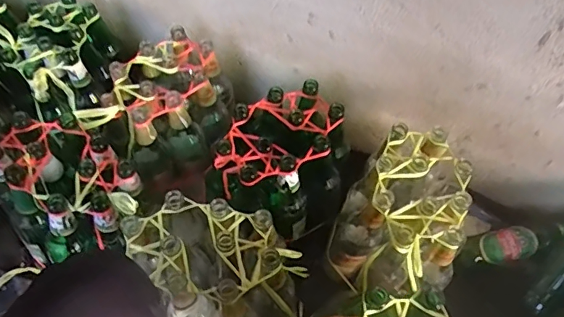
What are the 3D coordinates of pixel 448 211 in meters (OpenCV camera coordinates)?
(0.247, 0.079, 0.696)

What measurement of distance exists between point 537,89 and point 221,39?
22.35 inches

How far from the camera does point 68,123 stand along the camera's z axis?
73.5 cm

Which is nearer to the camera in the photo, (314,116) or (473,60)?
(473,60)

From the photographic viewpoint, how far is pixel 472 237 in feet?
2.852

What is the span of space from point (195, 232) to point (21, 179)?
0.269 m

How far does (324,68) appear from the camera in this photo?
0.878 metres

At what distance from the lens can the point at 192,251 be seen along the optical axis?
72.8cm

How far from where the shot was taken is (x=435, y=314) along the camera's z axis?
579 millimetres

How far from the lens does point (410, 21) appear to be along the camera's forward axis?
28.64 inches

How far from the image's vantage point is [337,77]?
0.879m

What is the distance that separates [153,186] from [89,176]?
7.99 inches

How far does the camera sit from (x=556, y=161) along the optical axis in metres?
0.812

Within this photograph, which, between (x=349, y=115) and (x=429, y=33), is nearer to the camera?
(x=429, y=33)

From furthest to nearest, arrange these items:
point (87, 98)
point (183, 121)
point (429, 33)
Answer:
point (87, 98), point (183, 121), point (429, 33)

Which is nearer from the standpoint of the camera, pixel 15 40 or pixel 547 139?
pixel 547 139

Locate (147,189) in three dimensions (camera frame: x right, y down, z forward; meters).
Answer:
(-0.261, 0.061, 0.916)

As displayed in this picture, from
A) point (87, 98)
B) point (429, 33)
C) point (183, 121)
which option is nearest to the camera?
point (429, 33)

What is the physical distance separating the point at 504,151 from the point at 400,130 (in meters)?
0.228

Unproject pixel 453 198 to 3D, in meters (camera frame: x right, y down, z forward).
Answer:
(0.255, 0.060, 0.697)

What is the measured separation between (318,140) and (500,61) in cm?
30.0

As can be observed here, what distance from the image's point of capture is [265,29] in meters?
0.872

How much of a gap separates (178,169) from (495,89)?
57.9 centimetres
